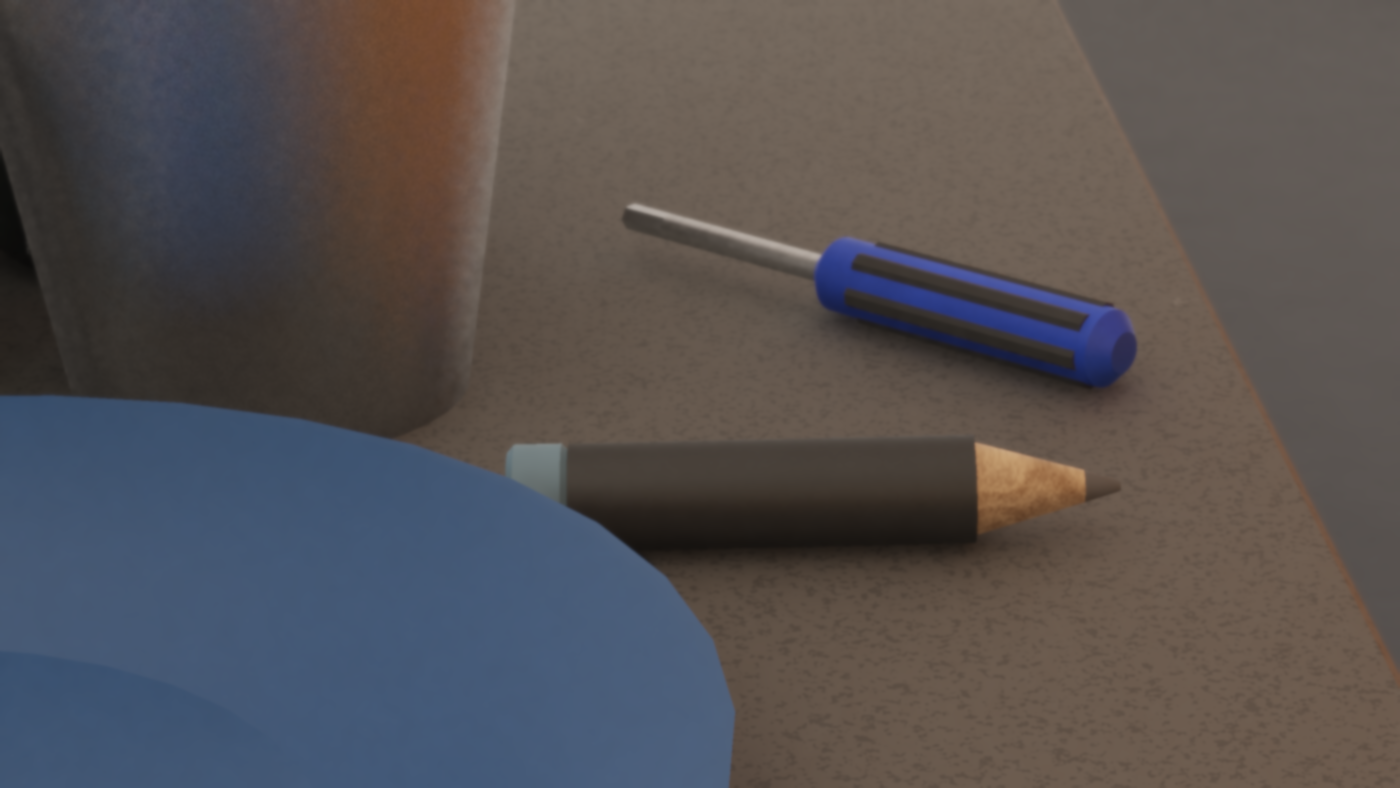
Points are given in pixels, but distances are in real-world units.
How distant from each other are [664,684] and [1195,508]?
12.4cm

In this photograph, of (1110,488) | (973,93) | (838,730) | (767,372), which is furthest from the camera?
(973,93)

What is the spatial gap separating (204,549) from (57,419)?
0.039 meters

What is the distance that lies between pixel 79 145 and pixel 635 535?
10.3 centimetres

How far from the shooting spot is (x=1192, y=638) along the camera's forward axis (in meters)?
0.466

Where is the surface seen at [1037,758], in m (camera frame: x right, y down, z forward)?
(0.043, 0.046, 0.434)

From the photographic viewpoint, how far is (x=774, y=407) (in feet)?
1.802

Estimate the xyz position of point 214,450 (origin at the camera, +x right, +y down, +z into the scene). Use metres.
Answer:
(-0.069, 0.008, 0.488)

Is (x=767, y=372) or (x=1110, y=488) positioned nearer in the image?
(x=1110, y=488)

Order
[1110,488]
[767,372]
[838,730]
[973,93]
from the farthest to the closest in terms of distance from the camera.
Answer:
1. [973,93]
2. [767,372]
3. [1110,488]
4. [838,730]

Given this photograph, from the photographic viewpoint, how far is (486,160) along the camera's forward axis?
1.768ft

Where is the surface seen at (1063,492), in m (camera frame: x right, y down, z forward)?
(0.052, 0.014, 0.492)

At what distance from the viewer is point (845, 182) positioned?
657 mm

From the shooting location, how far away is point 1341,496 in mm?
2475

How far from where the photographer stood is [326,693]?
44.1cm

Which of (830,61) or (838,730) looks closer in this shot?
(838,730)

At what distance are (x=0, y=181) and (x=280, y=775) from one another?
215 mm

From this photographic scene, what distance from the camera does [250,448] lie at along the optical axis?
487 millimetres

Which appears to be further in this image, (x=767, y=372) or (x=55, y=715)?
(x=767, y=372)

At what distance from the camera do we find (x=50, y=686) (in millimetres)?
453

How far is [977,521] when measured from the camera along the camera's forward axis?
1.606 ft

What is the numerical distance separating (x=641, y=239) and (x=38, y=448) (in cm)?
16.4

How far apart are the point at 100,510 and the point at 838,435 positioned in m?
0.119
